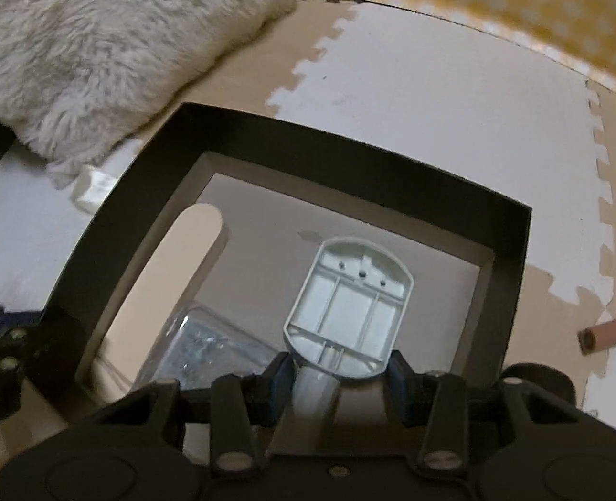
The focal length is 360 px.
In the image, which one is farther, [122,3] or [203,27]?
[203,27]

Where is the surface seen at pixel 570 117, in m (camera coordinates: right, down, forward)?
(0.244, -0.132, 0.252)

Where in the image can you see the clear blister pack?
(201, 346)

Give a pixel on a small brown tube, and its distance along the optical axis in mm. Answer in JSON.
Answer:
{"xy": [609, 332], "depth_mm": 155}

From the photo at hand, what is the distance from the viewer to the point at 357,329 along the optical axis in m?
0.155

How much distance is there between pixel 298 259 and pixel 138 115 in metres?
0.187

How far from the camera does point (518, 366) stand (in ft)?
0.503

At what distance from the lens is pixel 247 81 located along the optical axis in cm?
29.4

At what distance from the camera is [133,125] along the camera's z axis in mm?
265

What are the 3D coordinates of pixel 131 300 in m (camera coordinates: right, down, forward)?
(-0.106, 0.028, 0.194)

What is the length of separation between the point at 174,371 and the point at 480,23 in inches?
17.58

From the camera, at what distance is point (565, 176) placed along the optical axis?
0.224 meters

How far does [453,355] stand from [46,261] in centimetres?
30.4

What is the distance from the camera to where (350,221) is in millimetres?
216

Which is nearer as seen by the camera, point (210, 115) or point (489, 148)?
point (210, 115)

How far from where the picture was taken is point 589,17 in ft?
0.714

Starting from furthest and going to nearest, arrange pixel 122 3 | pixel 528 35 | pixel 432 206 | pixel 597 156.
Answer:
1. pixel 528 35
2. pixel 597 156
3. pixel 122 3
4. pixel 432 206

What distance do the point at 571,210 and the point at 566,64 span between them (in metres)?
0.226

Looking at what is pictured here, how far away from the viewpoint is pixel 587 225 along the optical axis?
204 millimetres
